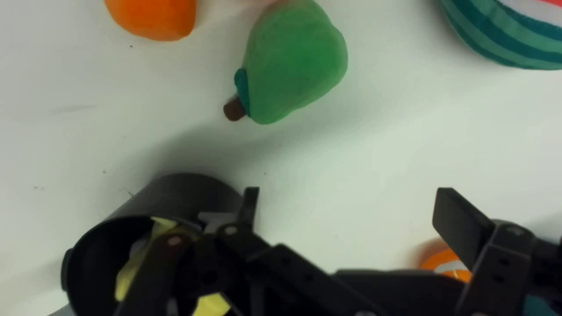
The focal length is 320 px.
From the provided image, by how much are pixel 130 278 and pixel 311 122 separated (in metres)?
0.16

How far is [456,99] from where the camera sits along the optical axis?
0.802 ft

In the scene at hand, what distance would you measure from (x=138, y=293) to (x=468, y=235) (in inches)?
4.79

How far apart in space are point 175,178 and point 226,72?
0.09 meters

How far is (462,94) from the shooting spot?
24.3cm

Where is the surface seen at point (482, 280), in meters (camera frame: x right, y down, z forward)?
(0.052, 0.031, 0.083)

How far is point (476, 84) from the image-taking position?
0.791 ft

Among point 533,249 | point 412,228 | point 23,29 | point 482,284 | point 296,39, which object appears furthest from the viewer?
point 412,228

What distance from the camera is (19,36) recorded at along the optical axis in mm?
227

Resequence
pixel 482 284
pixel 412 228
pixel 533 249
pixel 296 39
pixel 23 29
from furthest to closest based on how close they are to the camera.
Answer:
pixel 412 228 → pixel 23 29 → pixel 296 39 → pixel 533 249 → pixel 482 284

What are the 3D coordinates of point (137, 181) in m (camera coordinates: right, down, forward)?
(-0.118, 0.018, 0.262)

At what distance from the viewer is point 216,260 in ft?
0.37

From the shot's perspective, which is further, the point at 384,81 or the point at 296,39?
the point at 384,81

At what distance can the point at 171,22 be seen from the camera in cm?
19.4

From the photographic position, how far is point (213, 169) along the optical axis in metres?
0.26

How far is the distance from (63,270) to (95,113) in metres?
0.11

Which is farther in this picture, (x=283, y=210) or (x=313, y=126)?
(x=283, y=210)

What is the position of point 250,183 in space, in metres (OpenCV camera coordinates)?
(-0.026, 0.020, 0.264)

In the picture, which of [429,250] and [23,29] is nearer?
[23,29]

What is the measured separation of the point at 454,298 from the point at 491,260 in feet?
0.06

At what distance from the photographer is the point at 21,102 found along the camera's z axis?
0.792 feet

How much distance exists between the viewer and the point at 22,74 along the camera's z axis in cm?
23.5

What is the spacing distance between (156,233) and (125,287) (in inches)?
1.47
